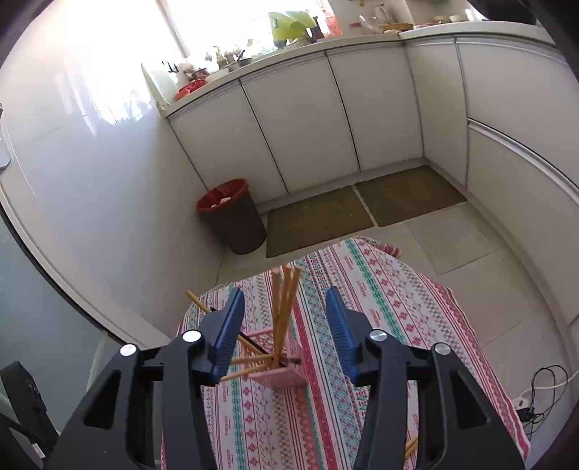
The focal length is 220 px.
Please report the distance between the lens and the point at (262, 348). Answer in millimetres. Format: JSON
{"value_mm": 318}

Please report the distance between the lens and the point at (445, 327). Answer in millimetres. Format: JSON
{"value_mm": 290}

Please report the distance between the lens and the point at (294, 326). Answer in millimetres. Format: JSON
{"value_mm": 416}

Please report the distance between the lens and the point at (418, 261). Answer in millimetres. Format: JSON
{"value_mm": 695}

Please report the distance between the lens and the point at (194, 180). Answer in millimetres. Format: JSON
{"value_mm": 1040}

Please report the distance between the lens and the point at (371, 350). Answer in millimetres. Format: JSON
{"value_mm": 71}

